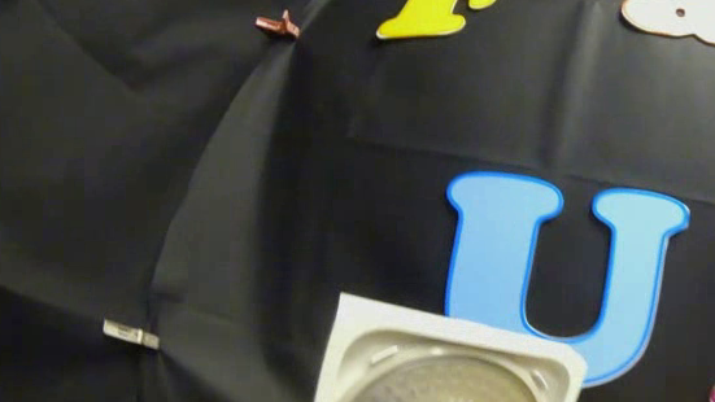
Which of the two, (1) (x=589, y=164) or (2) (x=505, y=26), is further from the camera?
(2) (x=505, y=26)

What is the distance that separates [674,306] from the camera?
0.386 metres

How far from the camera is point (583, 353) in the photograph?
16.83 inches

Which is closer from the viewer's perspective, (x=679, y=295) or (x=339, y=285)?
(x=679, y=295)

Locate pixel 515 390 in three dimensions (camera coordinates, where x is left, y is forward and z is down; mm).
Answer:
(-129, 312, 193)

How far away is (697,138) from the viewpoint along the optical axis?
0.432 m

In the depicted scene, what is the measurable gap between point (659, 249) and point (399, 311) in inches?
14.52

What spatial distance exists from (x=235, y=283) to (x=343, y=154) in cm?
30.4

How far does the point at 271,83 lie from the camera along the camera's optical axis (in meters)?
0.834

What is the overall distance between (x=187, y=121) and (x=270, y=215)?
24.6 cm

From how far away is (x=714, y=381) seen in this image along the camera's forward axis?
1.069ft

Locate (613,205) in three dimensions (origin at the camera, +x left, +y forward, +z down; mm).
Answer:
(-329, 465, 2)

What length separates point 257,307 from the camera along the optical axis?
678 millimetres

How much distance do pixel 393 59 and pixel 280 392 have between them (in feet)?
2.269

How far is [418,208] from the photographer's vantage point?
0.605 meters

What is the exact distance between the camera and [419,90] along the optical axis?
0.693 meters

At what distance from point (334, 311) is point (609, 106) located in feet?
1.791

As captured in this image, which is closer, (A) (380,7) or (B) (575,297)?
(B) (575,297)

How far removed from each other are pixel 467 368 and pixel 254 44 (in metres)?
0.799

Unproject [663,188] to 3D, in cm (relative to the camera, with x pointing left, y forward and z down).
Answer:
(-39.5, 43.6, -2.8)

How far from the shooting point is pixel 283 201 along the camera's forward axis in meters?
0.729

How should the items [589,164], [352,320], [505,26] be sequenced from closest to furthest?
1. [352,320]
2. [589,164]
3. [505,26]

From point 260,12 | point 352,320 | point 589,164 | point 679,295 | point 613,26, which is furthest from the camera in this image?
point 260,12
